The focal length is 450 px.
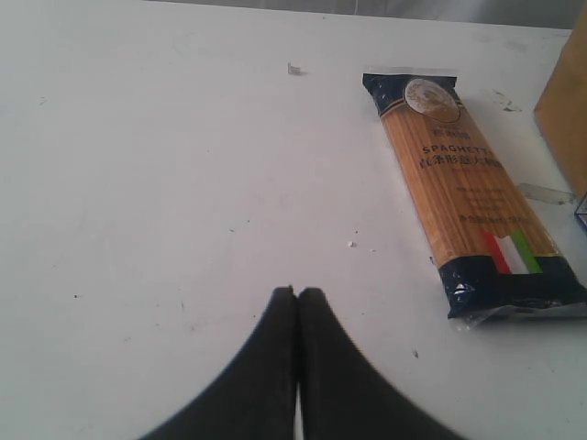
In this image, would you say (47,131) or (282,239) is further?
(47,131)

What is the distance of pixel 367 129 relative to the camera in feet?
1.588

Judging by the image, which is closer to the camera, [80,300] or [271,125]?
[80,300]

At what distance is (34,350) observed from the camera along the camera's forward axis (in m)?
0.269

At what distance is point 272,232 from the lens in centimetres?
35.7

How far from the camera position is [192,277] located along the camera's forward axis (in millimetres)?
318

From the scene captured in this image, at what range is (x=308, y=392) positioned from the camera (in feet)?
0.248

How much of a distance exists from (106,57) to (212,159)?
0.240 m

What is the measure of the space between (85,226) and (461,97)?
1.467ft

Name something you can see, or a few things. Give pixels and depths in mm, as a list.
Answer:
- spaghetti [467, 202]: 352 mm
- worktop [138, 184]: 386 mm

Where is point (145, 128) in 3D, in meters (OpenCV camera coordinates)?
(-0.145, -0.070, 0.448)

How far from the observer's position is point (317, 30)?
0.680 meters

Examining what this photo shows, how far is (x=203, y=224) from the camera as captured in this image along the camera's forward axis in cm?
35.7

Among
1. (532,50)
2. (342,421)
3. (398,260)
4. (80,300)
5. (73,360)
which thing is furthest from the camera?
(532,50)

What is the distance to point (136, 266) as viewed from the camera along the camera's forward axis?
0.321 metres

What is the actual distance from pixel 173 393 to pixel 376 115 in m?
0.362

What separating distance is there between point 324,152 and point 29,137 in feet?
0.902

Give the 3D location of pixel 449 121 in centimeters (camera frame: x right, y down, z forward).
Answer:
(14.7, -7.3, 42.3)
